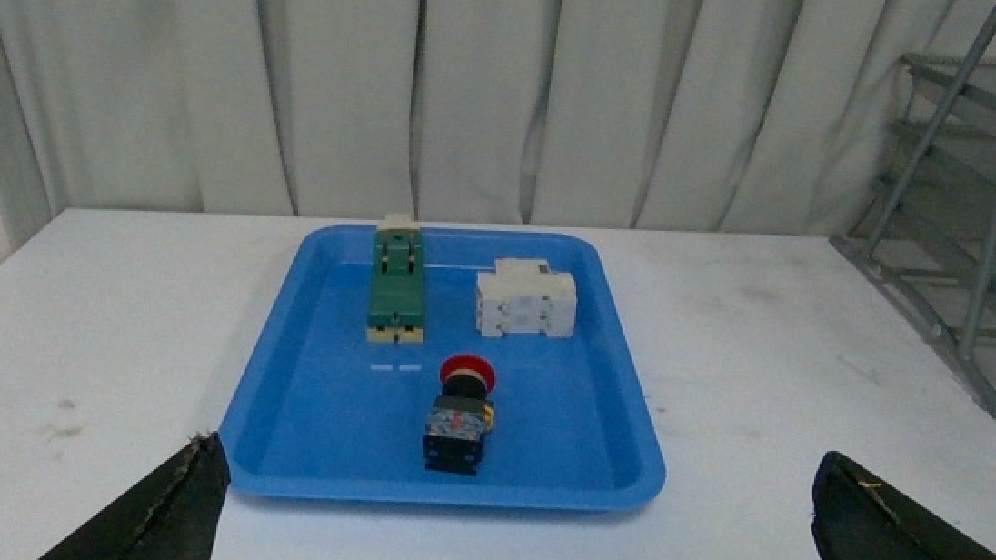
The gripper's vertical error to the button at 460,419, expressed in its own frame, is 22.0 centimeters down.
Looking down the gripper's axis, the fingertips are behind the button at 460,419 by 26.9 centimeters.
